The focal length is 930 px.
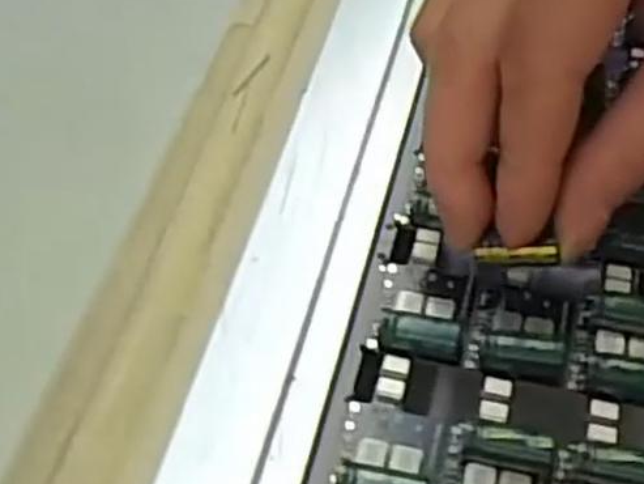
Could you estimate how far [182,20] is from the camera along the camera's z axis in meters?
0.311

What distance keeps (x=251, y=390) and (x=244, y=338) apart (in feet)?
0.047

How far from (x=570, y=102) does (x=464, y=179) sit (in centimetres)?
3.3

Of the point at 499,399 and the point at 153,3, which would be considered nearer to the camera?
the point at 499,399

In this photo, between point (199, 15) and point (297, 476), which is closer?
point (297, 476)

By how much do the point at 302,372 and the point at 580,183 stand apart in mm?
82

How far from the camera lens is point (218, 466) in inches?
8.52

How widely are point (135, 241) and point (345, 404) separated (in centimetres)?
7.3

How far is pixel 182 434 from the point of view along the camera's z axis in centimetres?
21.8

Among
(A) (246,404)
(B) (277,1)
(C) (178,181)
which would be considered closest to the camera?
(A) (246,404)

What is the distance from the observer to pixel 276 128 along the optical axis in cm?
27.3

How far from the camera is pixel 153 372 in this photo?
22.9 centimetres

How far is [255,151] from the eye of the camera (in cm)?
26.8

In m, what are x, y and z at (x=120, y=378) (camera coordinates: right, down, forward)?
(-0.049, 0.033, 0.228)

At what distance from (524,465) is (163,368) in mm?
89

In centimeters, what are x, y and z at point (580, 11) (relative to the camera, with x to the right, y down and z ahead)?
(5.6, -5.0, 20.2)

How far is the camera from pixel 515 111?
0.702ft

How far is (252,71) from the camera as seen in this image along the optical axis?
0.289 metres

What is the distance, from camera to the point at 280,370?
0.233 m

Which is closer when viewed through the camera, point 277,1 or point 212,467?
point 212,467

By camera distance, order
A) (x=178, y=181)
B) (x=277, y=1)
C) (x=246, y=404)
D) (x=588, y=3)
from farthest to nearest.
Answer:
(x=277, y=1)
(x=178, y=181)
(x=246, y=404)
(x=588, y=3)

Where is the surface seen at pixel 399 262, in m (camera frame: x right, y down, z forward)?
(0.021, 0.006, 0.256)

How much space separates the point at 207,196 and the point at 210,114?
0.101ft
